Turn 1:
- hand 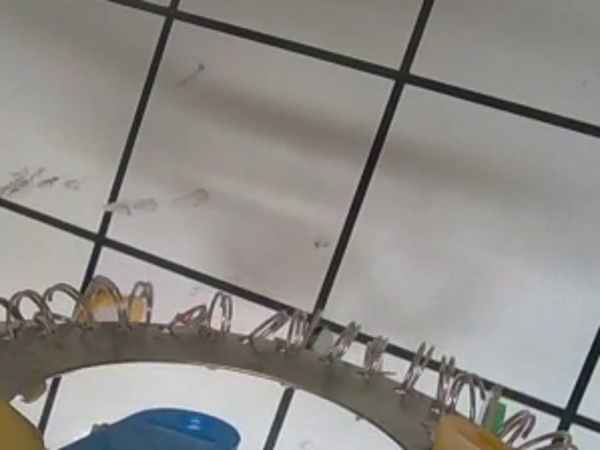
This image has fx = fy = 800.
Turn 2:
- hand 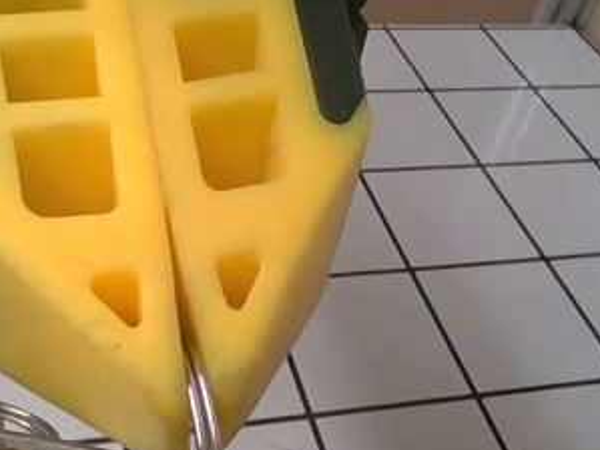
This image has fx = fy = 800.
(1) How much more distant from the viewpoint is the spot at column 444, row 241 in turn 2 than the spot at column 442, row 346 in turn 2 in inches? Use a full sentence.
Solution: The additional distance from the camera to the spot at column 444, row 241 in turn 2, beyond the spot at column 442, row 346 in turn 2, is 2.9 inches.
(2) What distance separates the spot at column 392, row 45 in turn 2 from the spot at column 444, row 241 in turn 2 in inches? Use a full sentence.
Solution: The distance separating the spot at column 392, row 45 in turn 2 and the spot at column 444, row 241 in turn 2 is roughly 10.1 inches.
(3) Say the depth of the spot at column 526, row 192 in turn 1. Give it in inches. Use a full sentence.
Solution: The spot at column 526, row 192 in turn 1 is at a depth of 12.2 inches.
